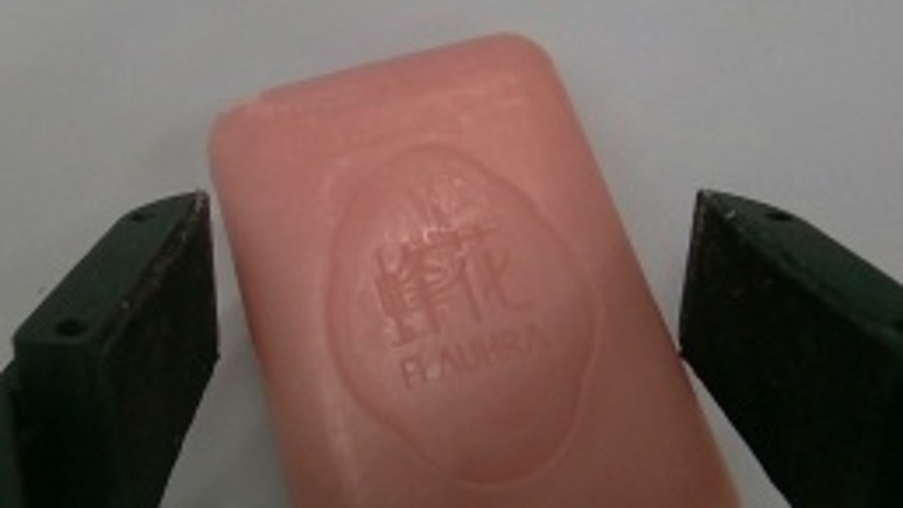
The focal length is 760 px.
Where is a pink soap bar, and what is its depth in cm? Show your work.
Position in the image: (470, 338)
Endpoints: (271, 395), (650, 296)
Size in the image = √((650 − 271)² + (395 − 296)²) = 392 px
True size ≈ 5.1 cm
Depth = focal length × true size ÷ size in the image = 760 × 5.1 ÷ 392 = 9.9 cm
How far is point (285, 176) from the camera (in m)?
0.103
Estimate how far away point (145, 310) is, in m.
0.074
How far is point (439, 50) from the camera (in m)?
0.113
